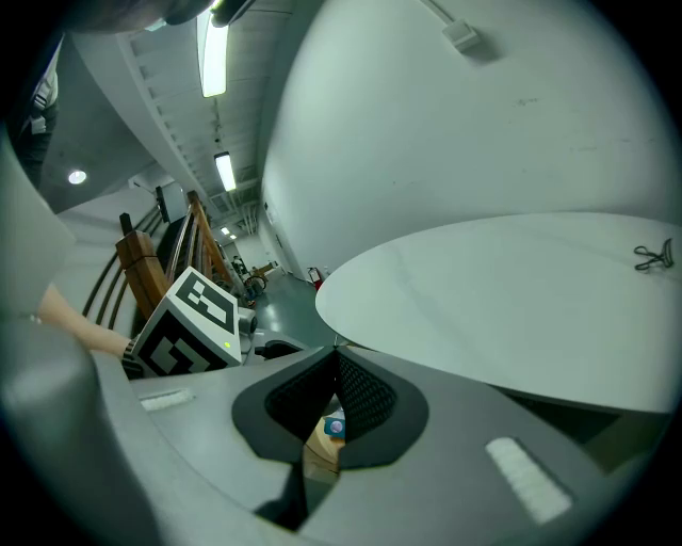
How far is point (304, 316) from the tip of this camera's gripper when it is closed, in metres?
2.035

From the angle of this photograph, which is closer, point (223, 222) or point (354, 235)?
point (354, 235)

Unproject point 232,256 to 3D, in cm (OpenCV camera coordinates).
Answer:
(-277.3, -37.7, 378.0)

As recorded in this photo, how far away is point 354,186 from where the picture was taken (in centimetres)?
86.7

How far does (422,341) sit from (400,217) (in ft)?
2.259

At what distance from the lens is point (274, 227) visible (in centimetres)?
330.2

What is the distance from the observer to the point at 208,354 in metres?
0.077

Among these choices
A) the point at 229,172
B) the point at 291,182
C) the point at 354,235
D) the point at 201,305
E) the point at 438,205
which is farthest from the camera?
the point at 229,172

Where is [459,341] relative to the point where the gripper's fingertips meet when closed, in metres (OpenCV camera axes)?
(0.121, 0.014, 0.017)

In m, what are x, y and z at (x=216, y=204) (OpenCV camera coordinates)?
(-2.737, -1.497, 2.968)

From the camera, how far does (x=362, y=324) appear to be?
0.210 meters

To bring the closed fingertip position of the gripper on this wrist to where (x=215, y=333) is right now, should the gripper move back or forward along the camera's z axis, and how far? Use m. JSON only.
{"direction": "back", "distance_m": 0.020}

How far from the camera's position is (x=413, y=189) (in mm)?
587

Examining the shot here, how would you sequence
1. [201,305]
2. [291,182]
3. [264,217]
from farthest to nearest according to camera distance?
[264,217]
[291,182]
[201,305]

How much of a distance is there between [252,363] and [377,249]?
505 mm

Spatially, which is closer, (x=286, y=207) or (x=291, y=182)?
(x=291, y=182)

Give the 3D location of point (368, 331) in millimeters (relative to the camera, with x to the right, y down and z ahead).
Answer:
(37, 76, 194)

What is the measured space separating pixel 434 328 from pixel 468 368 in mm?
58

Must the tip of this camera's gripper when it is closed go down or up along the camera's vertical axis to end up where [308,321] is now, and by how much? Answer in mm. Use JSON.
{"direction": "down", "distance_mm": 555}

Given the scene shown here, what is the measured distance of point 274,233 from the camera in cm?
346.3

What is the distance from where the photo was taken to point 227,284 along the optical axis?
2.008 m

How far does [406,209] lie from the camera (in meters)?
0.668

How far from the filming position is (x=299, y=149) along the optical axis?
1139mm

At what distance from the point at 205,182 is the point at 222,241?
1.771 m

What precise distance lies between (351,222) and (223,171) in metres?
2.152

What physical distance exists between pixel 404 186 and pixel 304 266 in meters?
2.214

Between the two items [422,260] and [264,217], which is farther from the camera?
[264,217]
